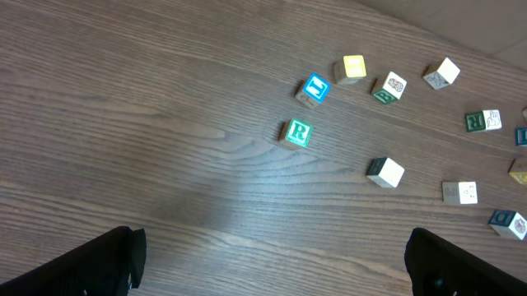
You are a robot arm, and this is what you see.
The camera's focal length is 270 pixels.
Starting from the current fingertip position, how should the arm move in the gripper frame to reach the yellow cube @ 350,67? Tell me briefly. Move 5 in to the right, 1 in up and 12 in forward.
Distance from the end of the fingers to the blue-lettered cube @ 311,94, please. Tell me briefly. The fingertips are 11 in from the blue-lettered cube @ 311,94.
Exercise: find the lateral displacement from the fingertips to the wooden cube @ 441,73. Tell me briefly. Probably 10 in to the right.
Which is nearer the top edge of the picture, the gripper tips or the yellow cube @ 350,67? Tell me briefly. The yellow cube @ 350,67 is nearer the top of the picture than the gripper tips.
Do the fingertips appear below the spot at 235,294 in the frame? No.
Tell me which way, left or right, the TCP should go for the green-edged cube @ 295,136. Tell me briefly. Right for the green-edged cube @ 295,136.
